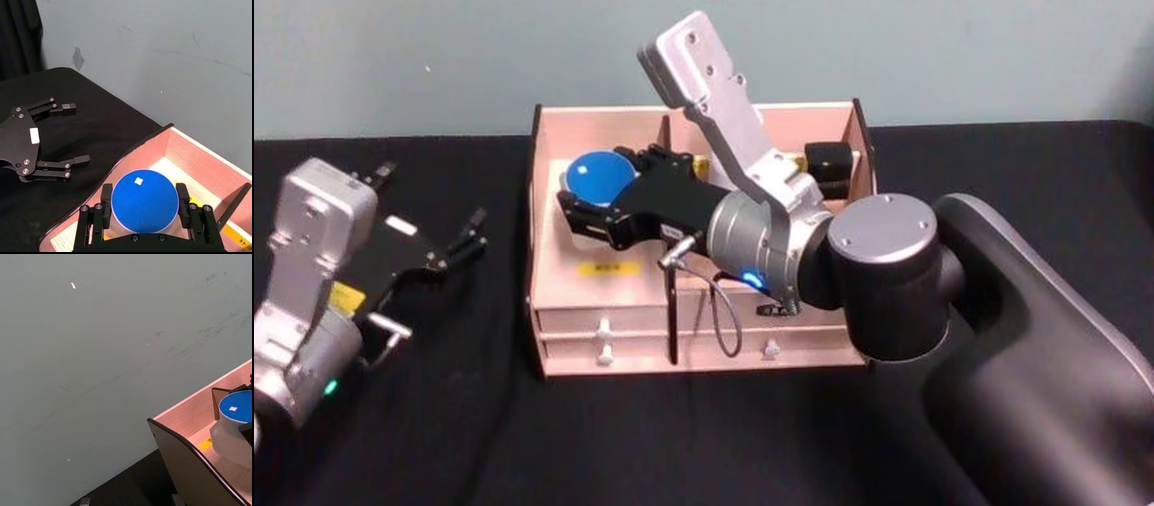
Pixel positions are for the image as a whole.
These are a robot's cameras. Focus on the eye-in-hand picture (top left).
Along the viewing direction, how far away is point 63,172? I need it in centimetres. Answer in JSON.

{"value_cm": 23.2}

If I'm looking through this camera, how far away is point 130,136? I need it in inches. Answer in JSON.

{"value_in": 17.9}

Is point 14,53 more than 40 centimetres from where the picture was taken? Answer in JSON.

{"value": true}

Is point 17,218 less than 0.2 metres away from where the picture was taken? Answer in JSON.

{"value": false}

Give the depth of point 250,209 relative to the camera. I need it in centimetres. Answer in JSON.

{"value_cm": 21.8}

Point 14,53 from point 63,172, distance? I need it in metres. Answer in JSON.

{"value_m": 0.695}

